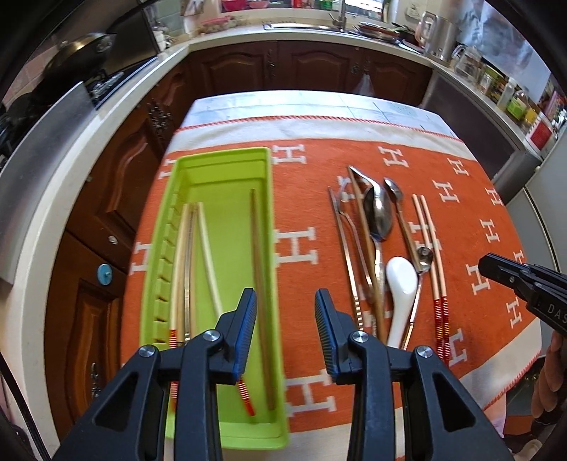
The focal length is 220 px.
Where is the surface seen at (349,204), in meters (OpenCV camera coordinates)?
(0.084, -0.046, 0.261)

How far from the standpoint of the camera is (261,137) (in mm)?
322

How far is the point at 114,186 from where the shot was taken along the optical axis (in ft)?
1.05

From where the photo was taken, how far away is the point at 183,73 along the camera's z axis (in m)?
0.57

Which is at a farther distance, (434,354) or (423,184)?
(423,184)

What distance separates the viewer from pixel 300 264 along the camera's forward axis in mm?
224

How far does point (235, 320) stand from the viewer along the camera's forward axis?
0.09 metres

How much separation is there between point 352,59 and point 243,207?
2.952ft

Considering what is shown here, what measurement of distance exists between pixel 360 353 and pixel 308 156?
28.4 centimetres

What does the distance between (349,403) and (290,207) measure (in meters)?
0.22

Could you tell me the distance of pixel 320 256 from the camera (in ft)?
0.75

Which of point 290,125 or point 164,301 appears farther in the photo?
point 290,125

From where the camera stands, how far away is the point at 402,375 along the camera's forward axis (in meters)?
0.06

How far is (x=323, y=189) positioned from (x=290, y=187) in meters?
0.04

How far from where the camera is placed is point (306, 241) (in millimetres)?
236

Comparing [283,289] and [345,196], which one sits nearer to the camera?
[283,289]

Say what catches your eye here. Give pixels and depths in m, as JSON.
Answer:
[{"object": "lime-green plastic tray", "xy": [227, 170], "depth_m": 0.260}]

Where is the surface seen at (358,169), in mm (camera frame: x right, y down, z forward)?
(109, -103, 289)
